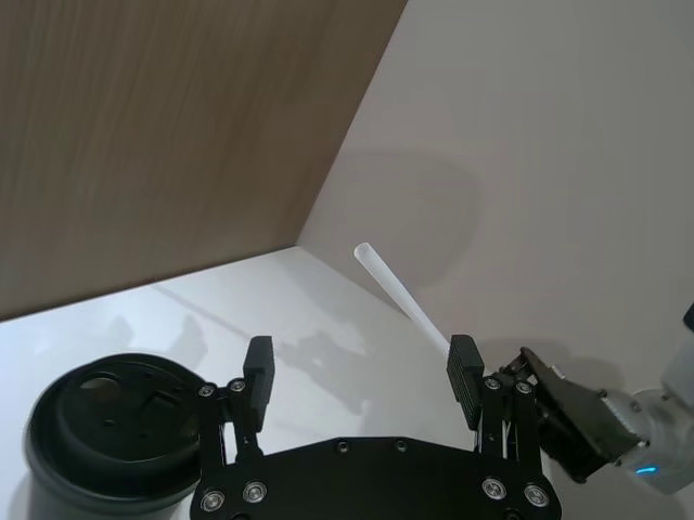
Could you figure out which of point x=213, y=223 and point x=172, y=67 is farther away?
The more distant is point x=213, y=223.
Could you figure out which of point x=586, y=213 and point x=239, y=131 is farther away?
The more distant is point x=586, y=213.
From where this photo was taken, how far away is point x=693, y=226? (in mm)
Approximately 557 millimetres.
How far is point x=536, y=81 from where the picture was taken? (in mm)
That's 597 millimetres.
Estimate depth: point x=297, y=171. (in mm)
650 millimetres from the camera.
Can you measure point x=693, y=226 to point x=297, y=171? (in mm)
It comes to 548 millimetres.
